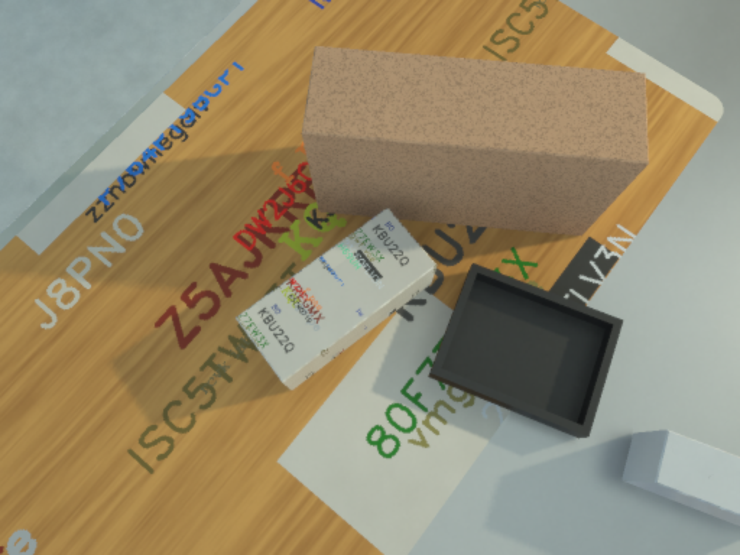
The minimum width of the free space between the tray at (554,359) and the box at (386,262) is 1.7 cm.
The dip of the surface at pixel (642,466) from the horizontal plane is 90°.
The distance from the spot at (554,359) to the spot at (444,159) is 12.9 cm.
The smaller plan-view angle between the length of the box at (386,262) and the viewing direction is 53°.
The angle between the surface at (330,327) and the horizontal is 0°.
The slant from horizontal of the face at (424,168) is 90°.
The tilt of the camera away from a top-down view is 17°.
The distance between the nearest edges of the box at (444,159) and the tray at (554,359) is 2.8 cm.
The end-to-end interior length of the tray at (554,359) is 7.7 cm.
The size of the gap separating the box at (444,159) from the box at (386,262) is 0.8 cm.
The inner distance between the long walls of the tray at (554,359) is 5.7 cm.
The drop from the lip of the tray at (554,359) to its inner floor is 1.2 cm.
